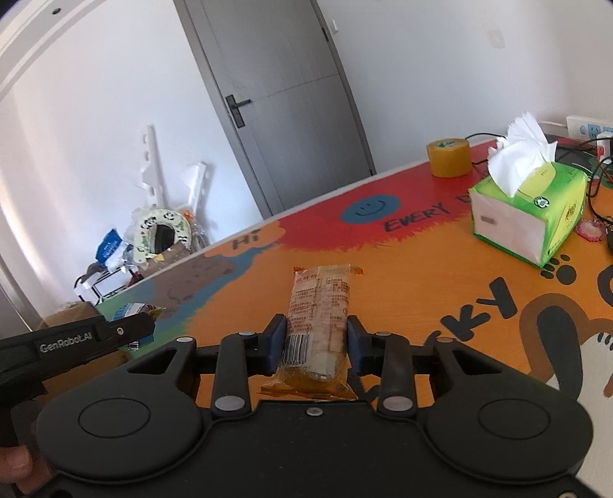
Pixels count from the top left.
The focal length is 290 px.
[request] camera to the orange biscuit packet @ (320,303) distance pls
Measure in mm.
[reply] It's roughly 139 millimetres from the lens.
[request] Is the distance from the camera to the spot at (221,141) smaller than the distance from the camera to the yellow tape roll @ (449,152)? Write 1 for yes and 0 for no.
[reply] 0
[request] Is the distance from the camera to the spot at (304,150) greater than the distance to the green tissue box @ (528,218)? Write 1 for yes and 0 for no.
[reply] 1
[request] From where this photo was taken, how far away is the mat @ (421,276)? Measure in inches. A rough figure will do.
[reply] Roughly 11 inches from the viewpoint.
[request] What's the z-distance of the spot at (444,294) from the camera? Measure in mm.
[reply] 241 millimetres from the camera.
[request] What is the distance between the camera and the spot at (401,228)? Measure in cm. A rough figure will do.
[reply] That's 36 centimetres.
